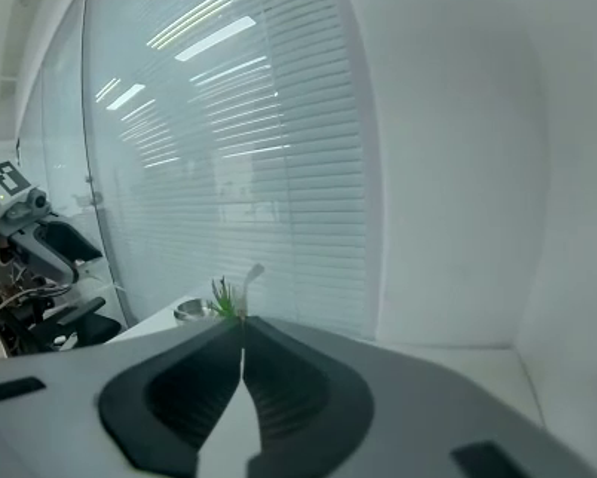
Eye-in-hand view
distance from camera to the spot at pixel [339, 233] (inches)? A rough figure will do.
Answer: approx. 17in
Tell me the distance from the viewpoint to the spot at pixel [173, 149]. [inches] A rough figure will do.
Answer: approx. 20in
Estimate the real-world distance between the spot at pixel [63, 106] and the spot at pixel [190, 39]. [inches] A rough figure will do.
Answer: approx. 43in
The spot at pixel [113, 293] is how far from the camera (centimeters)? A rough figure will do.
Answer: approx. 81cm
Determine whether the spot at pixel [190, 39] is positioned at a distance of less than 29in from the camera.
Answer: yes
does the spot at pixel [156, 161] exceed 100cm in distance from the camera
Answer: no
